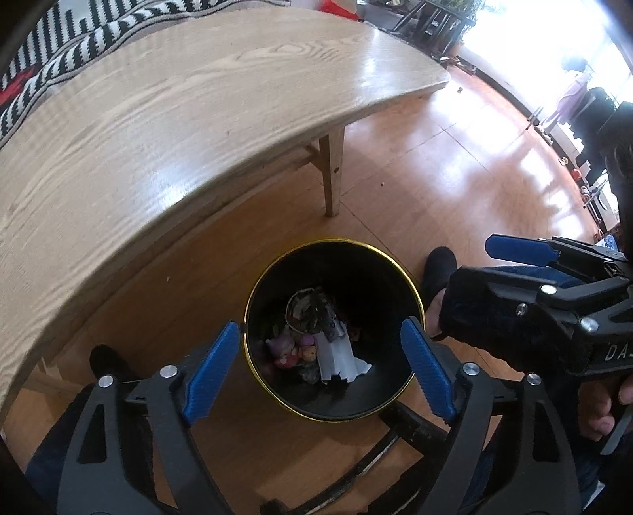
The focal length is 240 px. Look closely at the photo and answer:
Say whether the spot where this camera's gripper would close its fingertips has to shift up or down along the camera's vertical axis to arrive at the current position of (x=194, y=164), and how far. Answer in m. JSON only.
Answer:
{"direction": "up", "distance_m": 0.092}

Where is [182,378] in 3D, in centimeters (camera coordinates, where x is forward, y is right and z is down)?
(6.7, -4.7, 4.2)

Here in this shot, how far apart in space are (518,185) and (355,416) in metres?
1.40

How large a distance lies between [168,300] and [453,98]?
1.92 m

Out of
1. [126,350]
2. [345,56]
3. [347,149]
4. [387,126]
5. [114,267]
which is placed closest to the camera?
[114,267]

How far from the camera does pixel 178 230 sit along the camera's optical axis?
0.33 m

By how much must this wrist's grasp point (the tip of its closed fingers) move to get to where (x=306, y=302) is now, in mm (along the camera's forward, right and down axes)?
(352, -21, 56)

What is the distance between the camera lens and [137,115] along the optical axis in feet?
0.47

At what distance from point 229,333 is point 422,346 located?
0.08 metres

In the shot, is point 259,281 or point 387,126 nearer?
point 259,281

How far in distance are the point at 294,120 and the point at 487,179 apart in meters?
1.12

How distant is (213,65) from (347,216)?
0.53 meters

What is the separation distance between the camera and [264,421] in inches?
17.07

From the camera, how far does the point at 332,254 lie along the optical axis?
0.36 meters

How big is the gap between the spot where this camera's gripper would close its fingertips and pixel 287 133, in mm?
122

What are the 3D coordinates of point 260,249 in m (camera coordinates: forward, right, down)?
(0.585, -0.139, -0.018)

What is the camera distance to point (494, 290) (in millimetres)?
86

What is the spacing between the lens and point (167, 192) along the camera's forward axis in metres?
0.12

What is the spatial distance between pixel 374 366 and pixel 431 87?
455 millimetres

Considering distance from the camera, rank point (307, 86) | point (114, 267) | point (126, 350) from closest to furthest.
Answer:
point (114, 267)
point (307, 86)
point (126, 350)

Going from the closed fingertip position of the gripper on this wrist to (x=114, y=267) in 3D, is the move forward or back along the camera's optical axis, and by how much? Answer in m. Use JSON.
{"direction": "back", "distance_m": 0.026}

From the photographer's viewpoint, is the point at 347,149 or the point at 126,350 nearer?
the point at 126,350

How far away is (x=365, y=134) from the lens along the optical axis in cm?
82.7

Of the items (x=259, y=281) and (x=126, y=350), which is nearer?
(x=259, y=281)

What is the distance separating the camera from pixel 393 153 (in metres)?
0.81

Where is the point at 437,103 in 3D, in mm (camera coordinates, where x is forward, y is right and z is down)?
(1106, 720, -914)

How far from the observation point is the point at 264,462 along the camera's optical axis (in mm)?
390
